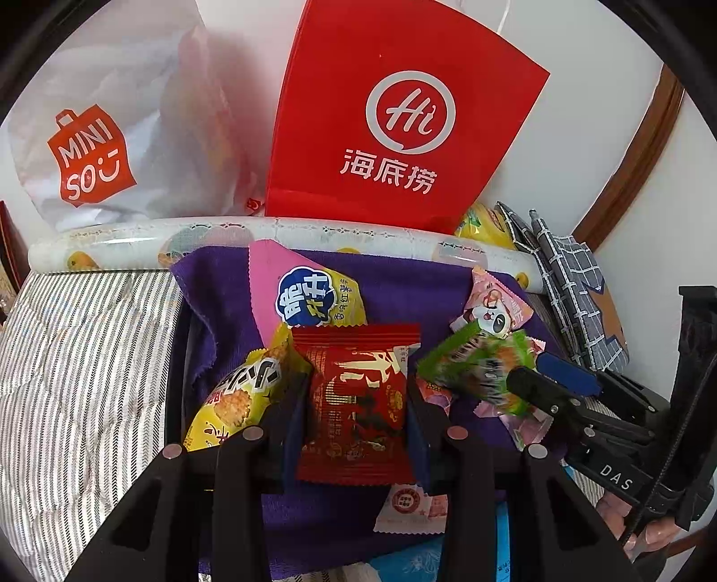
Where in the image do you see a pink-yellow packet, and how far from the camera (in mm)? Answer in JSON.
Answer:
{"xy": [304, 291], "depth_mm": 144}

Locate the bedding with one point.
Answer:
(81, 348)

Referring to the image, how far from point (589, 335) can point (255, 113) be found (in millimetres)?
498

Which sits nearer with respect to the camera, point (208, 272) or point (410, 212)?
point (208, 272)

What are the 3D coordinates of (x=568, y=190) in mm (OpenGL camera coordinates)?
(451, 251, -403)

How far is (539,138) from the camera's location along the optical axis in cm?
31.0

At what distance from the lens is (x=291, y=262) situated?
157mm

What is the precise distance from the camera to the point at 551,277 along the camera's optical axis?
1.075 feet

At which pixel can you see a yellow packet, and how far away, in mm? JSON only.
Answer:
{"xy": [238, 399], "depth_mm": 107}

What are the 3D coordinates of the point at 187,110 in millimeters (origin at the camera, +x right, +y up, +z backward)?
(-126, 153, -138)

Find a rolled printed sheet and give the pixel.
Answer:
[271, 233]

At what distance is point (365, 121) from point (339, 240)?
0.361 ft

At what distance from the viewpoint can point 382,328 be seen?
0.383 ft

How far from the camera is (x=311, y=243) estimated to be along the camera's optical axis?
215mm

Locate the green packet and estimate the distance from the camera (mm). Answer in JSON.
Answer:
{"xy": [480, 362], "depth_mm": 168}

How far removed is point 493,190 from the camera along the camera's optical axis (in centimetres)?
39.7

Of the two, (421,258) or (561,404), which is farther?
(421,258)

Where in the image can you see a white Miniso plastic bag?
[116, 134]

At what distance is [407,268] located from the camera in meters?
0.244

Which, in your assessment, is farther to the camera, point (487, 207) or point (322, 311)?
point (487, 207)

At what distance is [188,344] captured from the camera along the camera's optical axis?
144 millimetres

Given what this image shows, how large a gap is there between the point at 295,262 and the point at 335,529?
0.154m

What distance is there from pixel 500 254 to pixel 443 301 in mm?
123
